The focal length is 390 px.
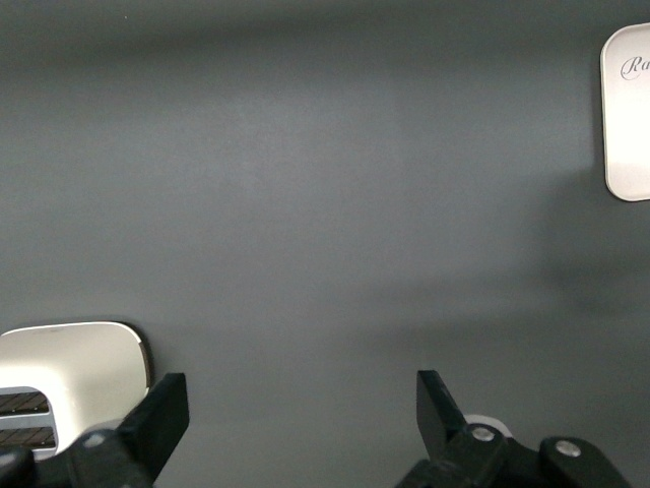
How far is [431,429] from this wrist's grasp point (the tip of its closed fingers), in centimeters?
5.6

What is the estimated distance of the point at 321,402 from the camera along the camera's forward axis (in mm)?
579

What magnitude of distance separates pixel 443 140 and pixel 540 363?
0.343 meters

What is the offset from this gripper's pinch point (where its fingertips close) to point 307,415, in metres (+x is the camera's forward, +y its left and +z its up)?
(0.419, 0.021, -0.186)

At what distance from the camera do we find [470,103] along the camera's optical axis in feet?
1.701

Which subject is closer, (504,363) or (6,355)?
(6,355)

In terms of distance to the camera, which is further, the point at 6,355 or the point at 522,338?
the point at 522,338

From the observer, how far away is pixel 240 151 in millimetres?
540

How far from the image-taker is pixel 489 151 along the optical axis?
525 millimetres

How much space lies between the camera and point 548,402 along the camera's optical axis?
0.563 meters

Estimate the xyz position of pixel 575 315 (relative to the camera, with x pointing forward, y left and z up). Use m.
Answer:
(0.546, -0.346, -0.094)

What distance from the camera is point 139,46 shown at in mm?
529

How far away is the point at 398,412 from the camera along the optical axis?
0.575m

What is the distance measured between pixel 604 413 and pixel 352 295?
0.401 metres

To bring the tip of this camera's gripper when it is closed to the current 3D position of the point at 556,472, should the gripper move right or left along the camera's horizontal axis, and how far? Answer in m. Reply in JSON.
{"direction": "right", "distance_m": 0.063}

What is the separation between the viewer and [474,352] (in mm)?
559

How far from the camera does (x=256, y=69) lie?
1.726 ft

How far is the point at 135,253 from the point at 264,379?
10.31 inches

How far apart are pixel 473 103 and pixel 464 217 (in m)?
0.151

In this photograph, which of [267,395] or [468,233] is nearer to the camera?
[468,233]

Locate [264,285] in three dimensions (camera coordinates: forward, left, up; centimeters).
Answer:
(56.2, 9.1, -5.2)

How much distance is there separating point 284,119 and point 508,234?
13.48 inches

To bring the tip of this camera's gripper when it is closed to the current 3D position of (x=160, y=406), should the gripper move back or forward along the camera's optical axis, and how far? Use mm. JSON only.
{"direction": "back", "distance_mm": 37}

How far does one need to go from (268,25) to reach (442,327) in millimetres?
475

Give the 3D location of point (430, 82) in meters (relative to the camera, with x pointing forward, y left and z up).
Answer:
(0.518, -0.135, 0.219)
